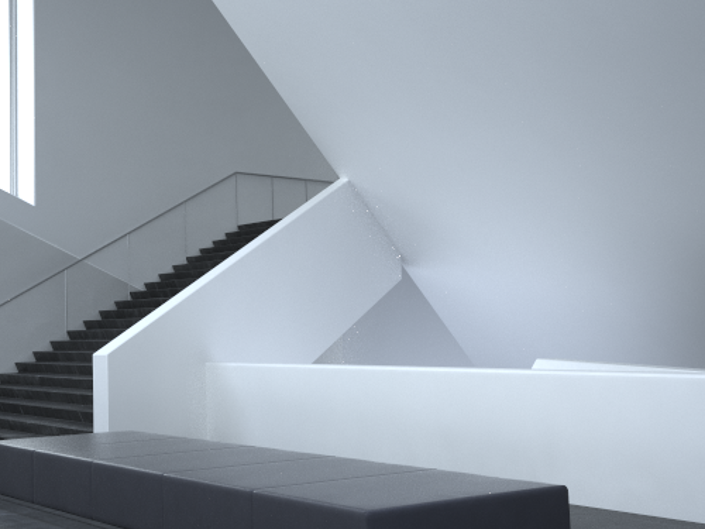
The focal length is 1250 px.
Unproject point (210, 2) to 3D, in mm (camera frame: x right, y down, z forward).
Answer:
(-2915, -5405, 25361)

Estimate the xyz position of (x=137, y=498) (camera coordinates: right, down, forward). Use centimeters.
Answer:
(-151, 164, 884)

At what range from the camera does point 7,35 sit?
21975 millimetres

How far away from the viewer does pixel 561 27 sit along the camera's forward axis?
11696 millimetres

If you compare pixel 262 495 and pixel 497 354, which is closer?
pixel 262 495

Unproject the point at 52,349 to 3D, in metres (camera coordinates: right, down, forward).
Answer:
(-5.24, 1.48, 21.75)

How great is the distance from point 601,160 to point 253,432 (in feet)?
16.7

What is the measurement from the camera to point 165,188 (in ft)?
79.1

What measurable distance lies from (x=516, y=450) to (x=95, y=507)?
382 cm

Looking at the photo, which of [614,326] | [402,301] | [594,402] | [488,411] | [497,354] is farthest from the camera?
[402,301]

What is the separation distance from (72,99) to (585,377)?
1425cm

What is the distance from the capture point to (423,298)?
1021 inches

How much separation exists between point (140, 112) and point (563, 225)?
1082 cm

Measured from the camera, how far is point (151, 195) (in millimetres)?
23794

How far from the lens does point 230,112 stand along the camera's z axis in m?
25.7

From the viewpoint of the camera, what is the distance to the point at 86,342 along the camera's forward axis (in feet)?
67.1

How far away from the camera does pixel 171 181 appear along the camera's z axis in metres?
24.2

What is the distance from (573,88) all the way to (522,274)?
559 cm

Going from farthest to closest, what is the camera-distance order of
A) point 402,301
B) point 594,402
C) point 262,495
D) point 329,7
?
point 402,301, point 329,7, point 594,402, point 262,495

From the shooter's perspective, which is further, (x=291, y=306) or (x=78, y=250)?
(x=78, y=250)

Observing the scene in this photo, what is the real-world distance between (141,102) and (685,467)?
1609 cm

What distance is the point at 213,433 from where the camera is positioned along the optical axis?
51.0 ft
